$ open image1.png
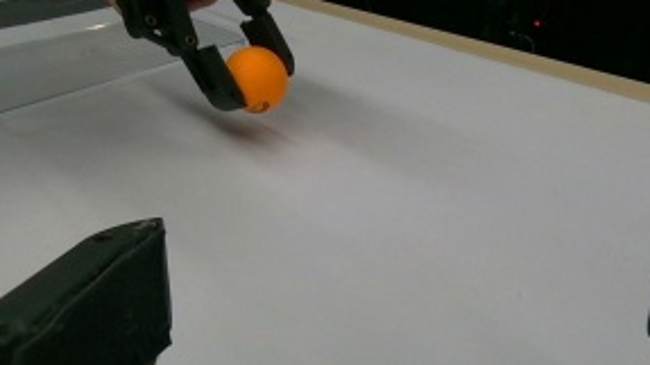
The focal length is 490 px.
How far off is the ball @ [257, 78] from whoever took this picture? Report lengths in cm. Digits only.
28.9
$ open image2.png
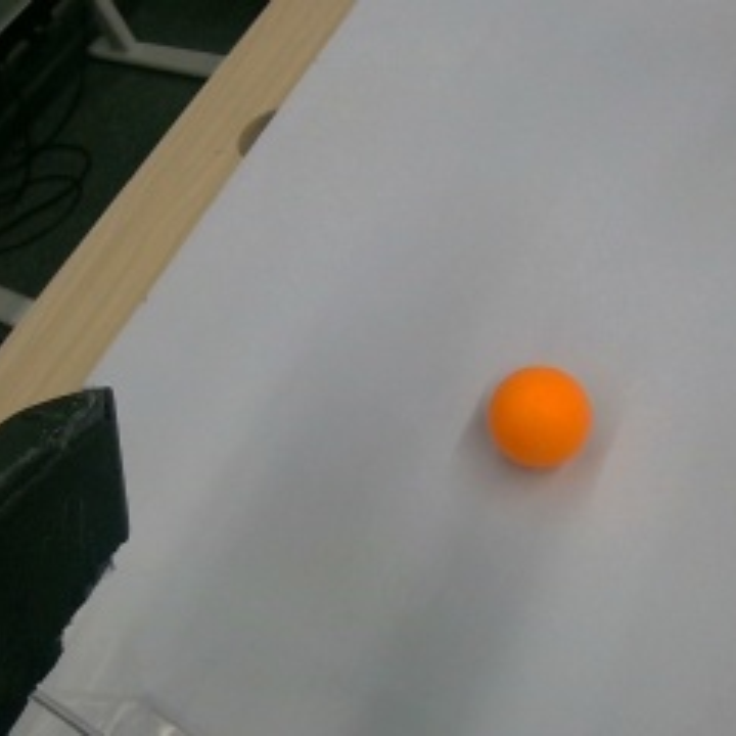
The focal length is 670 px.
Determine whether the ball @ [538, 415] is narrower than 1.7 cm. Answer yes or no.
No.
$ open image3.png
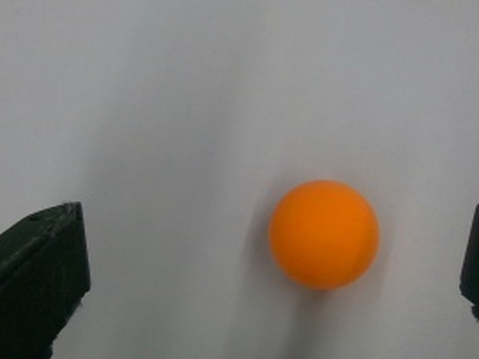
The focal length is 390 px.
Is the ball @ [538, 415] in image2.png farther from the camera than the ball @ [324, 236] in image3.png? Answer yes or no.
Yes.
